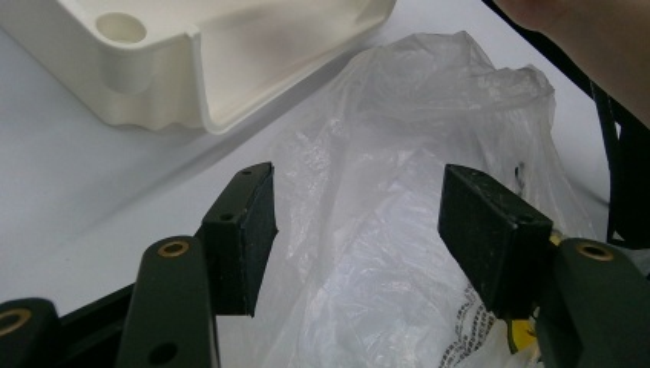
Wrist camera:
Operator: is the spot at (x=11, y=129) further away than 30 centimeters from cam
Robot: no
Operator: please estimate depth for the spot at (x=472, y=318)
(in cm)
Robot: 22.0 centimeters
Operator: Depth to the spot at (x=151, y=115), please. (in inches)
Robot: 6.8 inches
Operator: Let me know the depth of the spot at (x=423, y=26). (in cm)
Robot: 38.0 centimeters
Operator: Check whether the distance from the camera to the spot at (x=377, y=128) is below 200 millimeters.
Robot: no
